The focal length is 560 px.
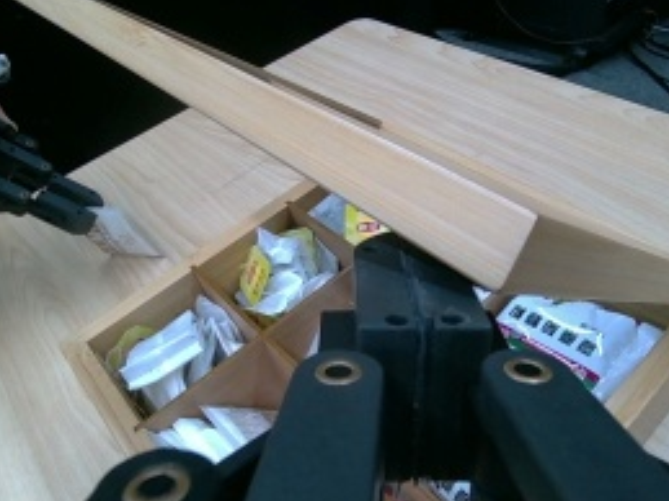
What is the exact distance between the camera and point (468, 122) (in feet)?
1.624

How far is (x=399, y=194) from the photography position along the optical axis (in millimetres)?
88

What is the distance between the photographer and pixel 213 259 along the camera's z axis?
0.325 m

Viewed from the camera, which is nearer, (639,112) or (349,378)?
(349,378)

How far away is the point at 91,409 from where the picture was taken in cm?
35.7

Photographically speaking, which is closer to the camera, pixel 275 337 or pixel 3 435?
pixel 275 337

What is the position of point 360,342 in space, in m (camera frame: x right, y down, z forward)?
(0.004, 0.013, 0.080)

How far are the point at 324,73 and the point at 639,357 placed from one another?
1.501 feet

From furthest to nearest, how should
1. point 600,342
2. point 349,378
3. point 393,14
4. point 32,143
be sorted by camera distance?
point 393,14 > point 32,143 > point 600,342 > point 349,378

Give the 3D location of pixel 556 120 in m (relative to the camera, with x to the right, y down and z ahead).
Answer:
(0.192, -0.112, 0.474)

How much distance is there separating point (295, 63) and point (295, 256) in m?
0.377

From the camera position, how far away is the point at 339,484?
5.4cm

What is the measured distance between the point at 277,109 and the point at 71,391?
1.075 feet

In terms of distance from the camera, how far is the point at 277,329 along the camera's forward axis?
280 millimetres

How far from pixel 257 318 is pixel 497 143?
0.880 ft

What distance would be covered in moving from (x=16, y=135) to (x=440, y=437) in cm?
41.4

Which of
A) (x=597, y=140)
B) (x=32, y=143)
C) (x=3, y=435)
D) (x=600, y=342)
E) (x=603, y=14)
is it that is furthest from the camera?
(x=603, y=14)

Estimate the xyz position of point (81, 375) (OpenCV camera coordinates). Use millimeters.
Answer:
(-124, 62, 282)

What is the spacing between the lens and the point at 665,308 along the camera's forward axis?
0.815ft

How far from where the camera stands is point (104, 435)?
0.343 meters

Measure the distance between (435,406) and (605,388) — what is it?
0.186 metres

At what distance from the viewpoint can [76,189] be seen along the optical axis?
40.4cm
